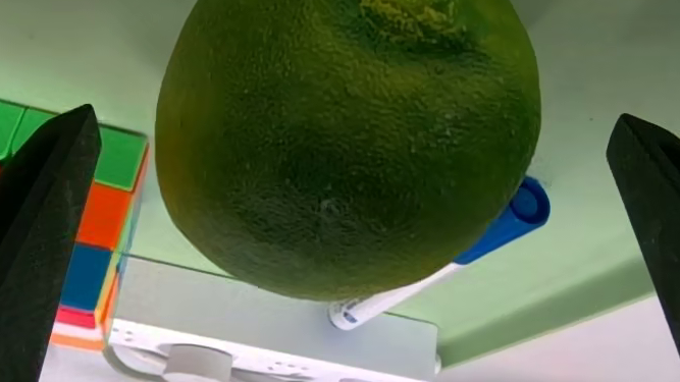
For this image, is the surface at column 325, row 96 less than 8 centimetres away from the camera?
No.
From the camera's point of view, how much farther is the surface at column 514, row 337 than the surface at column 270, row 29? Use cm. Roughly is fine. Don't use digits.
Twenty-one centimetres.
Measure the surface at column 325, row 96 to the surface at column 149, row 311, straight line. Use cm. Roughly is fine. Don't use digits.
Twenty-two centimetres.
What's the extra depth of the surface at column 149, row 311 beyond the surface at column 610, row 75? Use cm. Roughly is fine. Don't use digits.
Fourteen centimetres.
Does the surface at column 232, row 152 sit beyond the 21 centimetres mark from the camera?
No.
